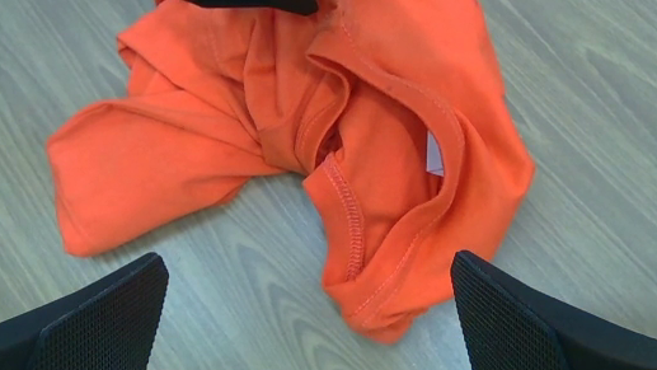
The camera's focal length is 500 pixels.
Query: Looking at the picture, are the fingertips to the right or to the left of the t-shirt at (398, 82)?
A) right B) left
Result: B
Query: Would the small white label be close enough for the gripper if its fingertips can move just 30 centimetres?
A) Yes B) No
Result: A
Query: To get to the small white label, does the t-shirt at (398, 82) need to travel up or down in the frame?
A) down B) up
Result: A
